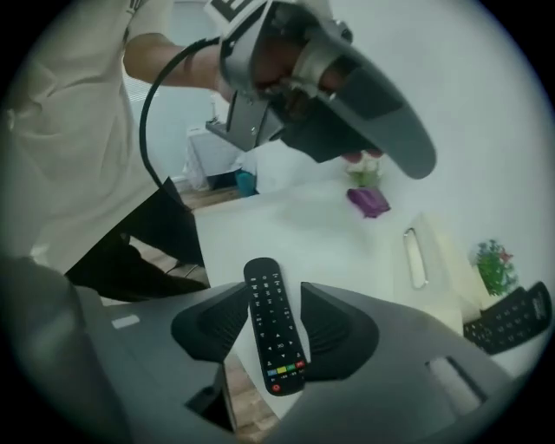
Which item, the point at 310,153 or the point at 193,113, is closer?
the point at 310,153

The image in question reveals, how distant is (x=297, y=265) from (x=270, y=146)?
1.07m

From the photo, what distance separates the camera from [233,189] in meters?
1.72

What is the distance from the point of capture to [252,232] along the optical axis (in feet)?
0.73

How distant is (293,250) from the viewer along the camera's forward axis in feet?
0.69

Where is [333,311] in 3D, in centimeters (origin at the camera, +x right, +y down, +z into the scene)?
(3.5, 5.7, 6.7)

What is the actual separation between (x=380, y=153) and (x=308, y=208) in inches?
8.33

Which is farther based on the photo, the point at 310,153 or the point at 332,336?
the point at 310,153

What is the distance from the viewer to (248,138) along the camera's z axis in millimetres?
96

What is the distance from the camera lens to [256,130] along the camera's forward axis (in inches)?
3.48

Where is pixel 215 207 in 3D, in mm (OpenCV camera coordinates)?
(-128, -25, 257)

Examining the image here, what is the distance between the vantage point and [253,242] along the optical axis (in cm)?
21.0

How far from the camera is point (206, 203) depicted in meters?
1.51

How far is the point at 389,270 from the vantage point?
0.20 meters

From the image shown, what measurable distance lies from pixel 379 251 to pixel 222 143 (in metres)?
1.56

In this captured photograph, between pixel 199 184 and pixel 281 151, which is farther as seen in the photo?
pixel 199 184

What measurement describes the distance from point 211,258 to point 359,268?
24.2 cm
